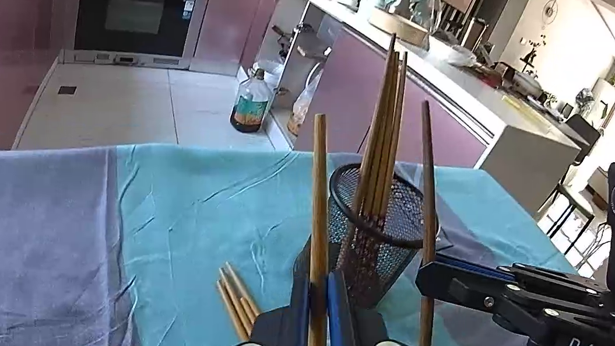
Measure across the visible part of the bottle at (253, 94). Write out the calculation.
Actual size ≈ 33.2 cm
Edges: (242, 131), (262, 70)
Size in the image = √((262 − 242)² + (131 − 70)²) = 64 px
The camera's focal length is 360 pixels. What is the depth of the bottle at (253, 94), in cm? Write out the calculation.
Distance = focal length × actual size ÷ size in the image = 360 × 33.2 ÷ 64 = 186.8 cm
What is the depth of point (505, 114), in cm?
78.9
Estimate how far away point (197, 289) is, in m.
0.235
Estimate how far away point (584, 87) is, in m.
4.333
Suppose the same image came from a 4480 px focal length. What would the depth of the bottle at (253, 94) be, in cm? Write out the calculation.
Distance = focal length × actual size ÷ size in the image = 4480 × 33.2 ÷ 64 = 2324.0 cm
